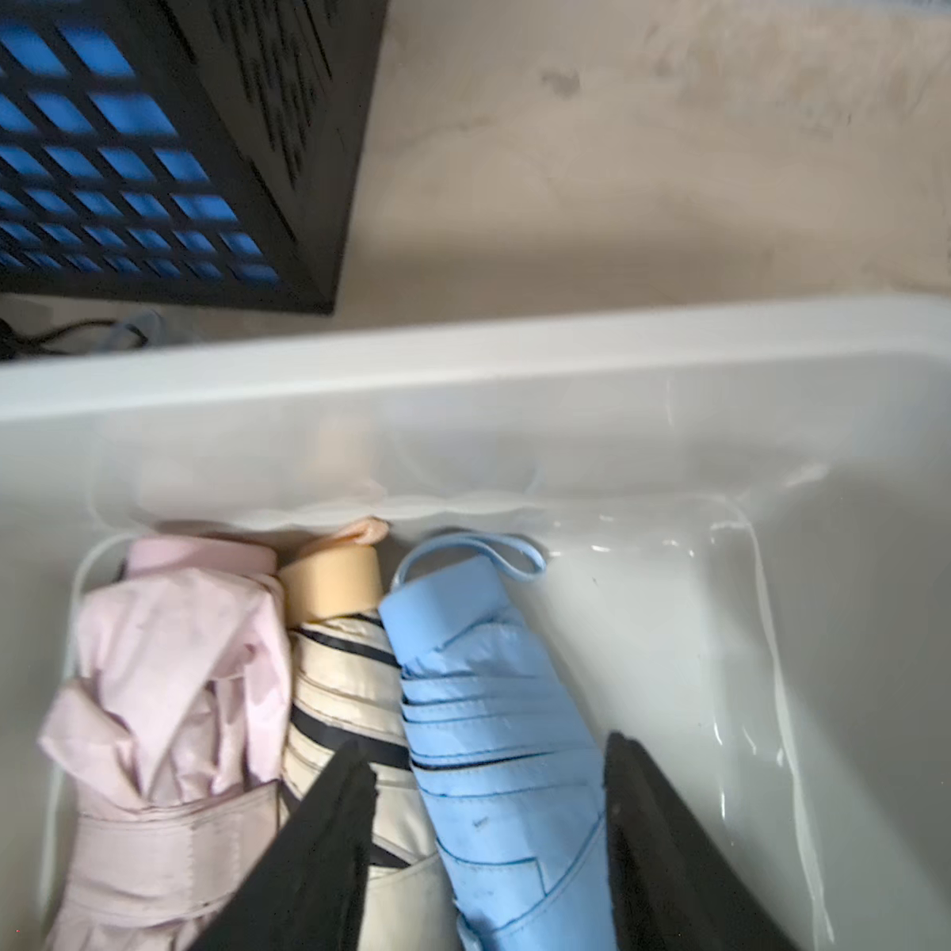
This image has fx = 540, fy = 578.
Operator: Which direction and how far sideways to align the fingertips with the blue umbrella @ column 494, row 726? Answer in meters.
Robot: right 0.001 m
Operator: How far does the hand need to go straight ahead to be even with the blue umbrella @ column 494, row 726?
a: 0.061 m
b: 0.030 m
Robot: a
